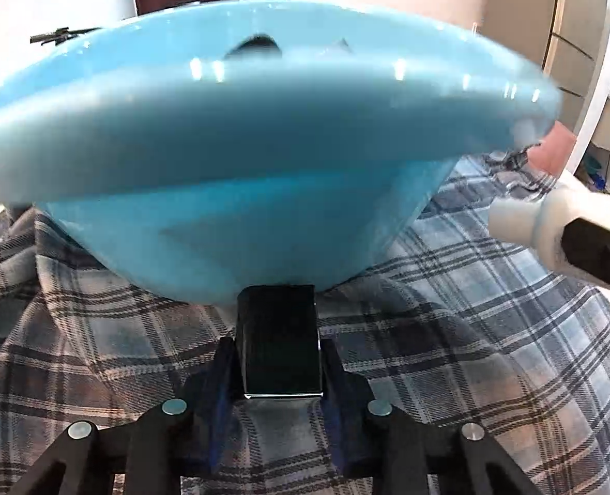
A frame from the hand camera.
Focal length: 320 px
Q: What's the camera's distance to pixel (339, 203)? Give it in centimetres. A rough figure will do. Number only.
A: 8
Q: If you measured straight from pixel (169, 429) to pixel (153, 305) with a ruler, what would you get? Give it in centimetres. A rough figure will do. Number only.
A: 9
Q: Is distance camera to pixel (315, 24) smaller than 50 centimetres? Answer yes or no.
A: Yes
Q: For my depth test, please say which of pixel (142, 231) and pixel (263, 40) is the farther object.
A: pixel (263, 40)
Q: Depth reading at pixel (153, 305)? Give it in centimetres. A rough figure will do. Number only.
A: 14
Q: Is pixel (67, 334) less than 20 centimetres out from the lens? Answer yes or no.
A: Yes
Q: Pixel (169, 429) is how far from the camera? Give it in centimetres. A rough figure will do. Number only.
A: 6
Q: Pixel (263, 40) to pixel (67, 334), how far? Give it in centimetres. A rough figure will do. Number only.
A: 17
